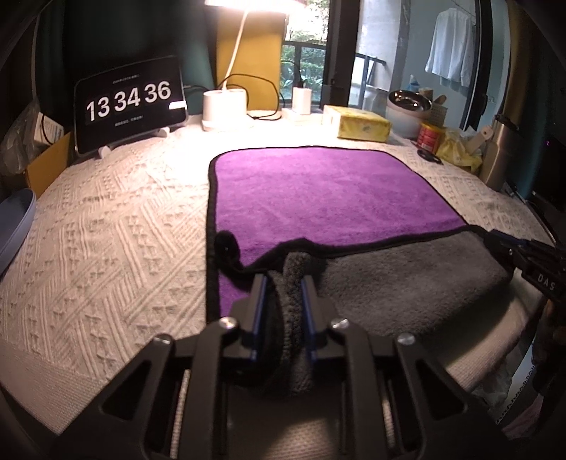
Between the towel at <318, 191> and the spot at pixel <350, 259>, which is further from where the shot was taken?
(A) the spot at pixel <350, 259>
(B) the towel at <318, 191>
(B)

